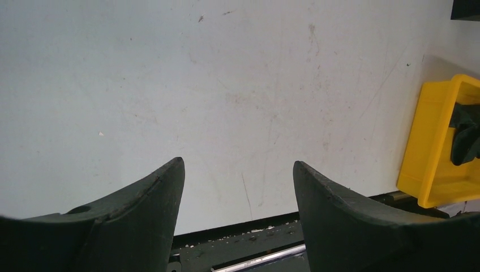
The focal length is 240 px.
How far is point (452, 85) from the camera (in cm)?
41.2
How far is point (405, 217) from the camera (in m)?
0.062
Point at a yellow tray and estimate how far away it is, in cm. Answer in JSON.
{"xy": [442, 183], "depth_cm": 58.9}
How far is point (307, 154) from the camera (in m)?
0.365
